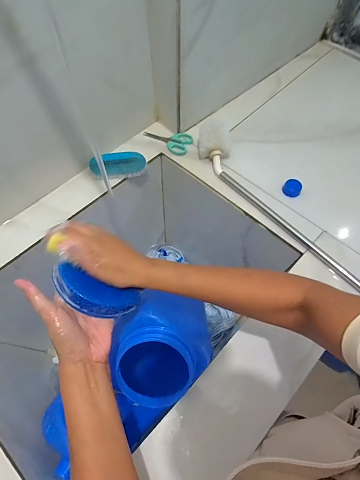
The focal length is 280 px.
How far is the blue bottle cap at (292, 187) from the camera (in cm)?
63.0
